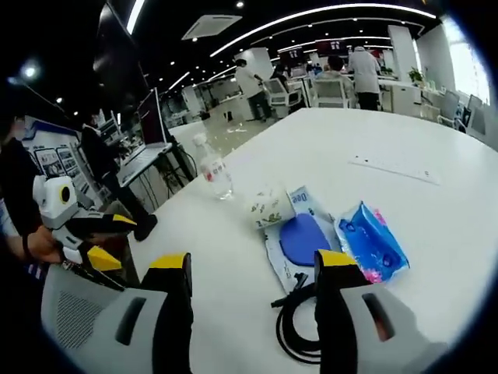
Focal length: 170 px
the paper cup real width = 7 centimetres
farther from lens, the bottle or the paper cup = the bottle
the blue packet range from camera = 20 centimetres
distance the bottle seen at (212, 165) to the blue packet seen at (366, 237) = 34 centimetres
